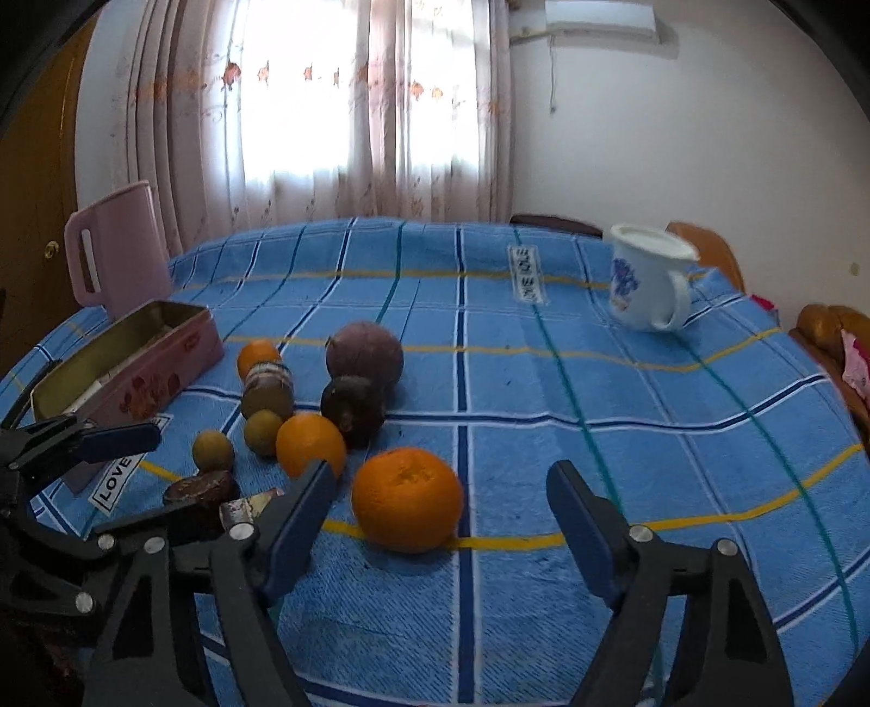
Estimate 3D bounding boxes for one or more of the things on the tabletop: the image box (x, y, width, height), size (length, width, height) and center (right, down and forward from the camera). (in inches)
- orange fruit: [351, 448, 113, 106]; [1.7, 1.4, 1.2]; [-0.5, 2.5, 5.0] in

